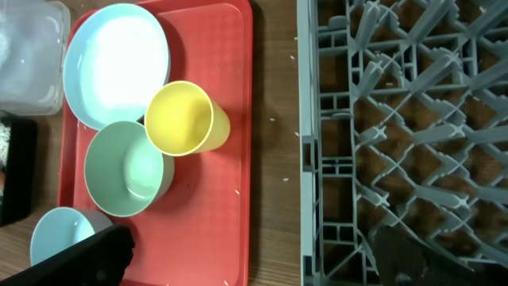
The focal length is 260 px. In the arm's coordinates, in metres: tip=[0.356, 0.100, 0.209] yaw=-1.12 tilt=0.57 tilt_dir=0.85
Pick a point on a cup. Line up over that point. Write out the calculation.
Cup: pixel (187, 126)
Spot straight below the gripper: (296, 188)
Error right in the image ≈ -0.133 m
Error up in the image ≈ 0.074 m
Image right, in the arm's axes = (cos(yaw), sin(yaw)) = (cos(-1.12), sin(-1.12)) = (0.436, -0.900)
Image up, in the arm's axes = (-sin(yaw), cos(yaw)) = (0.900, 0.436)
Move = error right × image right + error up × image up = -0.133 × (0.436, -0.900) + 0.074 × (0.900, 0.436) = (0.009, 0.152) m
Goal = tip + move = (0.356, 0.100) + (0.009, 0.152) = (0.365, 0.252) m
Length of the move = √(0.009² + 0.152²) = 0.152 m
Lined up already (within 0.02 m)? 0.152 ≥ 0.02, so no
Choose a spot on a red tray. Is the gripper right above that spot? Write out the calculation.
Red tray: pixel (191, 229)
Spot straight below the gripper: (296, 188)
Error right in the image ≈ -0.135 m
Error up in the image ≈ -0.057 m
Image right, in the arm's axes = (cos(yaw), sin(yaw)) = (cos(-1.12), sin(-1.12)) = (0.436, -0.900)
Image up, in the arm's axes = (-sin(yaw), cos(yaw)) = (0.900, 0.436)
Move = error right × image right + error up × image up = -0.135 × (0.436, -0.900) + (-0.057) × (0.900, 0.436) = (-0.110, 0.097) m
Goal = tip + move = (0.356, 0.100) + (-0.110, 0.097) = (0.246, 0.197) m
Length of the move = √((-0.110)² + 0.097²) = 0.147 m
Lined up (within 0.02 m)? 0.147 ≥ 0.02, so no
